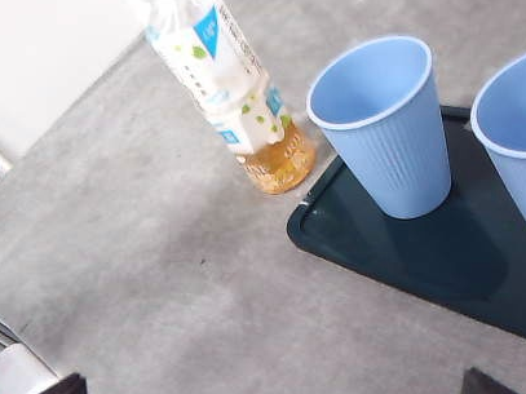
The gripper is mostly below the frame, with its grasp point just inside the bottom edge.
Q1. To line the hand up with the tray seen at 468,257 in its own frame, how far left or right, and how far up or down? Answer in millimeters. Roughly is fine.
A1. 127 millimeters right, 71 millimeters down.

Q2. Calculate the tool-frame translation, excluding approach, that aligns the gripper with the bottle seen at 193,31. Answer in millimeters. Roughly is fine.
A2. 55 millimeters left, 67 millimeters up.

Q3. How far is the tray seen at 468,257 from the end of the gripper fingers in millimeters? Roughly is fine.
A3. 290 millimeters.

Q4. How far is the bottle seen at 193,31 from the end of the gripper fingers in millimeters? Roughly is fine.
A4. 328 millimeters.

